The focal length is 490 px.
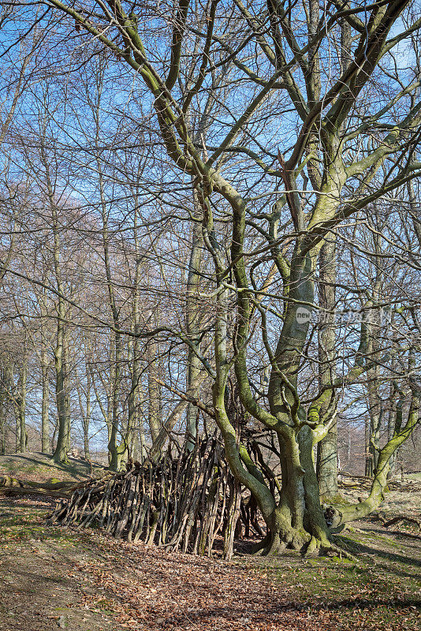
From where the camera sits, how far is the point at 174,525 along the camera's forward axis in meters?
6.25

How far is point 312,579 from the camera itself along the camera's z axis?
16.2 ft

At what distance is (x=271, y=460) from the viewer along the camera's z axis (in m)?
18.1

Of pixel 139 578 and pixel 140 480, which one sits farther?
pixel 140 480

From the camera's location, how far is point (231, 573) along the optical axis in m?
5.28

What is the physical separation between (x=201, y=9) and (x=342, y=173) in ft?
9.08

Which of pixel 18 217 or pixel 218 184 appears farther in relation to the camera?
pixel 18 217

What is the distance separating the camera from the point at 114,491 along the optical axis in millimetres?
6734

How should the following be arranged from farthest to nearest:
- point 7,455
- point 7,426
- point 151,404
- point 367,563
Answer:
point 7,426
point 7,455
point 151,404
point 367,563

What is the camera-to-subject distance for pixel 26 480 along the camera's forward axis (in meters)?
11.0

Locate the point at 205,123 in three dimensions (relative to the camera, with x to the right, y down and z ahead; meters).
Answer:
(-0.06, -2.32, 5.88)

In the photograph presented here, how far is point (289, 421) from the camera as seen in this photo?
6.25 m

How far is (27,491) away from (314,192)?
778 centimetres

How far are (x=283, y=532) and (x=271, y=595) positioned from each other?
4.84ft

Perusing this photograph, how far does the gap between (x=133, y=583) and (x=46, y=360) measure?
13924mm

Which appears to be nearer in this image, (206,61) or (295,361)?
(206,61)

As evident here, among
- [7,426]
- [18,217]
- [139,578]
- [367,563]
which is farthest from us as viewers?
[7,426]

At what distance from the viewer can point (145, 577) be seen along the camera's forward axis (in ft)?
15.7

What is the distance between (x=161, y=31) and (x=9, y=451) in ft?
84.6

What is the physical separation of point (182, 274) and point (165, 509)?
5695mm

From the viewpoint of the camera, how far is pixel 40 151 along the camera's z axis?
6863 mm

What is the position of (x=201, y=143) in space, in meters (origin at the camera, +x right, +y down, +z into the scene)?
(-0.11, -2.00, 5.64)

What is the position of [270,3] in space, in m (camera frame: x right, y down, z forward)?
(0.64, -3.36, 5.24)
